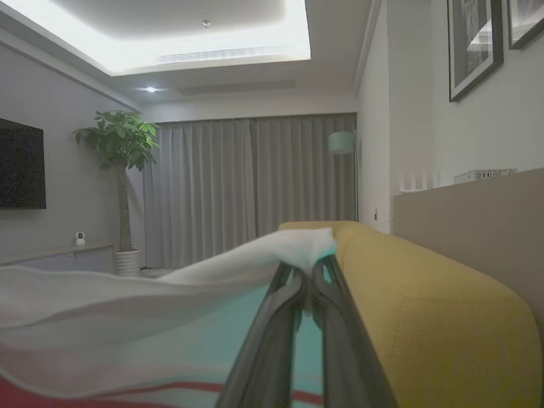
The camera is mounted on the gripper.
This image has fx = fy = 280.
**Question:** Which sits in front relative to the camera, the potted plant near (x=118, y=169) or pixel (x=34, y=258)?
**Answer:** Pixel (x=34, y=258) is closer.

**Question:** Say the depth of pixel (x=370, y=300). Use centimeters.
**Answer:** Around 63.0 centimeters.

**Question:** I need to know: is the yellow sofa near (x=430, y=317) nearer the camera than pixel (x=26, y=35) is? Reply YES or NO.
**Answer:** YES

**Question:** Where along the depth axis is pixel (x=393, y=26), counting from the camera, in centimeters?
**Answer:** Roughly 178.9 centimeters.

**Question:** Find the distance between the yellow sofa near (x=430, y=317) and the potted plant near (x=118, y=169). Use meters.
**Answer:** roughly 3.851 meters

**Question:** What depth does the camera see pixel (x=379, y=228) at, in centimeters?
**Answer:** About 207.2 centimeters.

